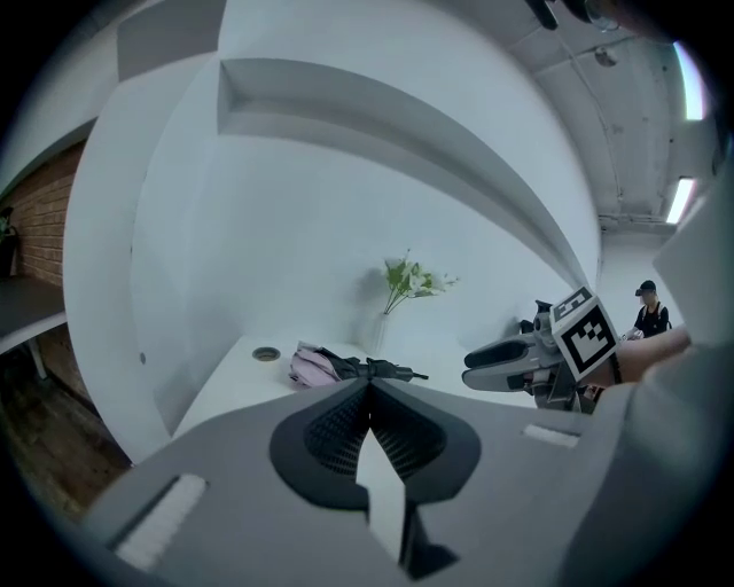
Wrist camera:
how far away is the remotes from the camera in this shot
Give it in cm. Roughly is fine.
I can't spot any remotes.
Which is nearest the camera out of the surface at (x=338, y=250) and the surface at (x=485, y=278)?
The surface at (x=338, y=250) sits closer.
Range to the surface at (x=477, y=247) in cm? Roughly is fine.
The depth is 63cm.
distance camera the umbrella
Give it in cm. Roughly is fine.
30cm, roughly.
